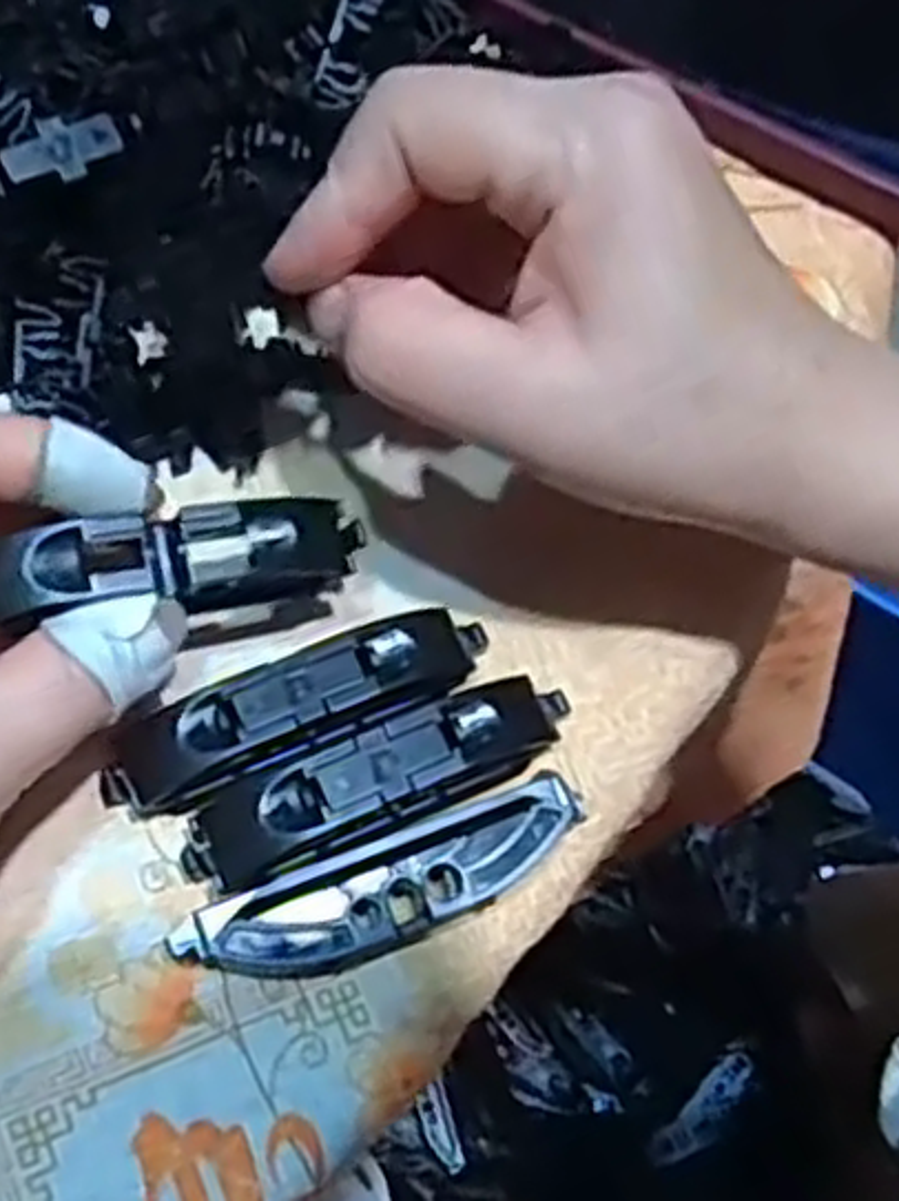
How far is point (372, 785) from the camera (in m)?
0.265
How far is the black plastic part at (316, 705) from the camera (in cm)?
27.8
